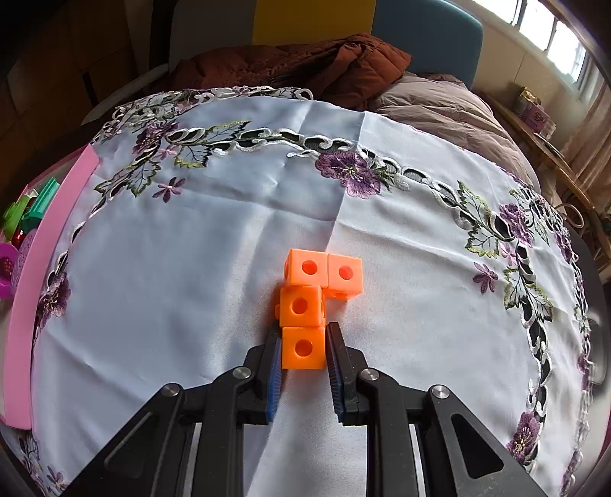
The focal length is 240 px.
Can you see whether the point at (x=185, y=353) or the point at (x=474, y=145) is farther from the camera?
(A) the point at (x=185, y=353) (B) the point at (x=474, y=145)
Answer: (B)
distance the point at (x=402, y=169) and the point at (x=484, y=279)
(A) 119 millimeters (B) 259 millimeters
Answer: (A)
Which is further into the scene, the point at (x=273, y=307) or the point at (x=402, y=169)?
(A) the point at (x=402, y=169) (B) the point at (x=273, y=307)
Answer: (A)
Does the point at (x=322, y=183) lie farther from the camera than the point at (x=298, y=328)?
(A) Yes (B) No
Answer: (A)
